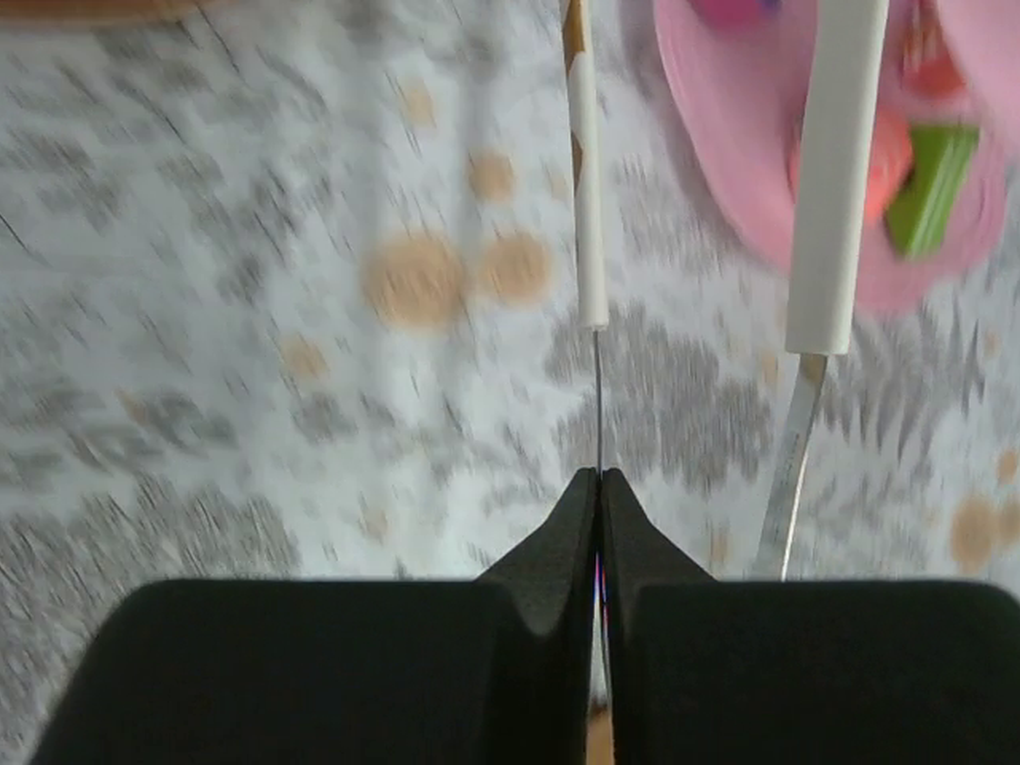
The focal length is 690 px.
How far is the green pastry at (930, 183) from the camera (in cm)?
35.0
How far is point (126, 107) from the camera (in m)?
0.22
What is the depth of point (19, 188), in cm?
21.1
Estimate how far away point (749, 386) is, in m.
0.34
